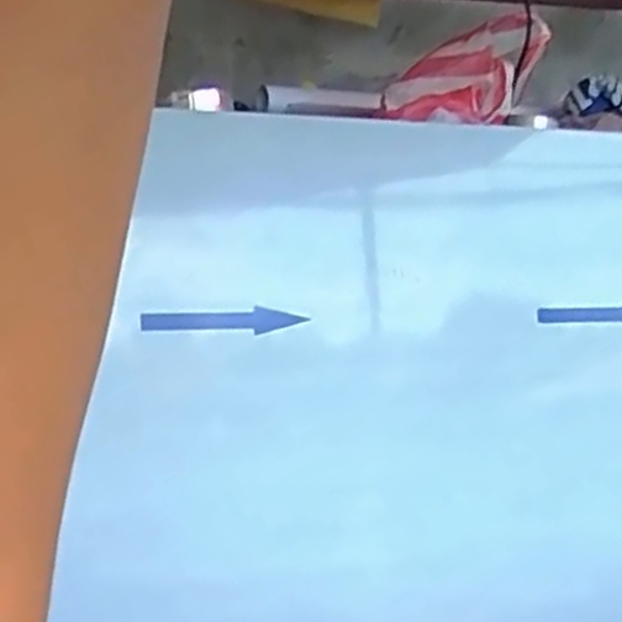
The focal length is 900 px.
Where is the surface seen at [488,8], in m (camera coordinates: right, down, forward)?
(0.307, -0.525, 1.592)

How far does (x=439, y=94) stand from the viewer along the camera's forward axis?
130.3 centimetres

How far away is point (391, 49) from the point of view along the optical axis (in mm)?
1751

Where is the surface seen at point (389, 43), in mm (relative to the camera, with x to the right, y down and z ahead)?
(150, -513, 1757)

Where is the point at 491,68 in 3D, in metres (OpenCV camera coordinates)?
(0.256, -0.343, 1.296)

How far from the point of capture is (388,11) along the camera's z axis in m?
1.762

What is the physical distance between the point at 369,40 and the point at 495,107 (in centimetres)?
56.4

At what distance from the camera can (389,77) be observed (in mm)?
1747

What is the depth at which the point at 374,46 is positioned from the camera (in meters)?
1.779

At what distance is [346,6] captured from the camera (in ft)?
5.404

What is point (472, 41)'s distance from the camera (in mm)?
1389

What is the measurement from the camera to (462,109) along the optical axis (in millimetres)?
1223

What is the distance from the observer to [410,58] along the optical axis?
171.1cm
